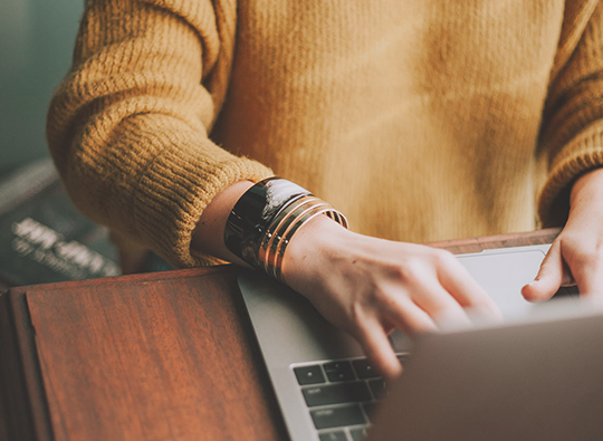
- Say how far the stacked bracelet located at (x=271, y=222) is from the keyboard key located at (x=336, y=393). No need to be exact. Answer in a sentence.
- The distance of the stacked bracelet located at (x=271, y=222) from the keyboard key located at (x=336, y=393) is about 0.14 meters.
- Could you work out the distance between the point at (x=200, y=247) and the point at (x=577, y=162)? No need to be exact. Answer in a sentence.
- The distance of the point at (x=200, y=247) from the point at (x=577, y=162) is about 0.34 meters.
- How far apart are the point at (x=520, y=360) and the point at (x=327, y=305) in real space, point to point? No need to be exact. Answer in a sentence.
- The point at (x=327, y=305) lies at a distance from the point at (x=520, y=360) of about 0.18 meters.
- Is the stacked bracelet located at (x=271, y=222) more remote from the camera than the keyboard key located at (x=336, y=393)? Write 1 for yes and 0 for no.
- 1
- What is the distance between the camera and the point at (x=577, y=162)? No need to be exact. Answer in a sentence.
- The distance between the camera and the point at (x=577, y=162) comes out to 0.72 meters.
- Can you tell how far the point at (x=520, y=360) is from the camera? No need to be exact. Answer in a sentence.
- Seen from the camera, the point at (x=520, y=360) lies at a depth of 0.39 meters.
- Is it the case that the point at (x=327, y=305) lies farther from the camera than the point at (x=200, y=247)? Write 1 for yes and 0 for no.
- 0
